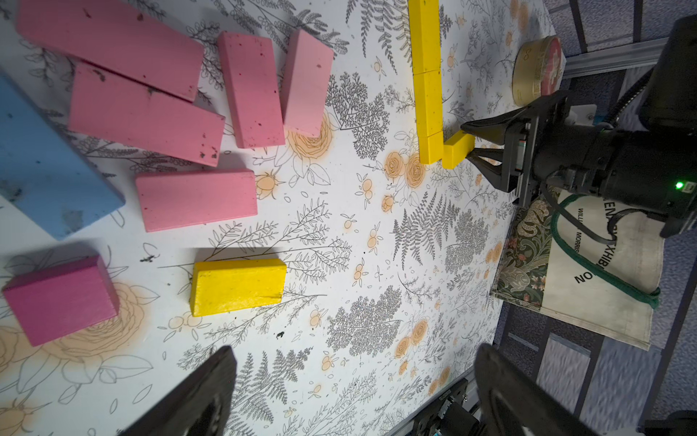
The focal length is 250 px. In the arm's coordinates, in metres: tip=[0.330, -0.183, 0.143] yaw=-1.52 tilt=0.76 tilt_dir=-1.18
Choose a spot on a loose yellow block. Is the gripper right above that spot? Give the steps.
Loose yellow block: at (237, 286)
Spot straight below the gripper: (250, 265)
Offset right in the picture ~ -0.011 m
Offset up in the picture ~ -0.012 m
Picture right, in the arm's axes = (cos(yaw), sin(yaw)) = (cos(-1.52), sin(-1.52)) = (0.051, -0.999)
Picture up, in the arm's axes = (-sin(yaw), cos(yaw)) = (0.999, 0.051)
Move = offset right * picture right + offset up * picture up = -0.011 * (0.051, -0.999) + (-0.012) * (0.999, 0.051) = (-0.013, 0.010) m
New position = tip + move = (0.330, -0.183) + (-0.013, 0.010) = (0.317, -0.173) m
Distance to move = sqrt((-0.013)**2 + 0.010**2) = 0.016 m
Lined up (within 0.02 m)? 0.016 < 0.02, so yes
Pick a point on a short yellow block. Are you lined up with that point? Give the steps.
Short yellow block: at (458, 150)
Spot straight below the gripper: (250, 265)
Offset right in the picture ~ 0.262 m
Offset up in the picture ~ 0.075 m
Picture right, in the arm's axes = (cos(yaw), sin(yaw)) = (cos(-1.52), sin(-1.52)) = (0.051, -0.999)
Picture up, in the arm's axes = (-sin(yaw), cos(yaw)) = (0.999, 0.051)
Move = offset right * picture right + offset up * picture up = 0.262 * (0.051, -0.999) + 0.075 * (0.999, 0.051) = (0.088, -0.258) m
New position = tip + move = (0.330, -0.183) + (0.088, -0.258) = (0.418, -0.441) m
Distance to move = sqrt(0.088**2 + (-0.258)**2) = 0.273 m
Lined up (within 0.02 m)? 0.273 >= 0.02, so no
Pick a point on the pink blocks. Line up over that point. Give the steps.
Pink blocks: at (249, 91)
Spot straight below the gripper: (250, 265)
Offset right in the picture ~ 0.007 m
Offset up in the picture ~ 0.107 m
Picture right, in the arm's axes = (cos(yaw), sin(yaw)) = (cos(-1.52), sin(-1.52)) = (0.051, -0.999)
Picture up, in the arm's axes = (-sin(yaw), cos(yaw)) = (0.999, 0.051)
Move = offset right * picture right + offset up * picture up = 0.007 * (0.051, -0.999) + 0.107 * (0.999, 0.051) = (0.107, -0.002) m
New position = tip + move = (0.330, -0.183) + (0.107, -0.002) = (0.437, -0.185) m
Distance to move = sqrt(0.107**2 + (-0.002)**2) = 0.107 m
Already lined up (within 0.02 m)? 0.107 >= 0.02, so no
